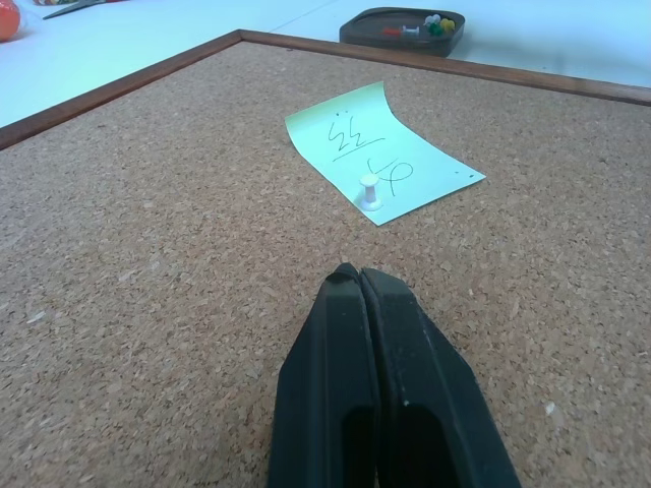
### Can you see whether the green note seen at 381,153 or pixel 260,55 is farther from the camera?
Pixel 260,55

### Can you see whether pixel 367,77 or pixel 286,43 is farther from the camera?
Pixel 286,43

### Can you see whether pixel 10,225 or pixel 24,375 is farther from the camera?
Pixel 10,225

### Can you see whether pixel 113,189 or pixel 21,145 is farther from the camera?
Pixel 21,145

